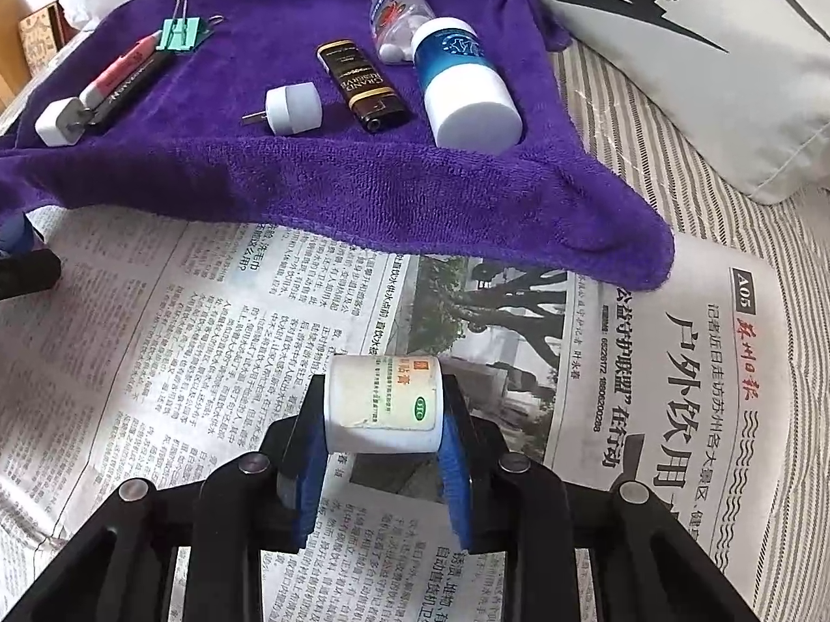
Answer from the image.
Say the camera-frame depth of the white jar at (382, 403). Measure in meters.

Looks like 0.101 m.

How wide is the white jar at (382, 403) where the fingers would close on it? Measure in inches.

Just about 1.3 in.

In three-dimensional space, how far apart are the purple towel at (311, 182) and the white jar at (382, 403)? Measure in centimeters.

About 8.0 cm.

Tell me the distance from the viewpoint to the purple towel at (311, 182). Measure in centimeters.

Close to 13.6 cm.

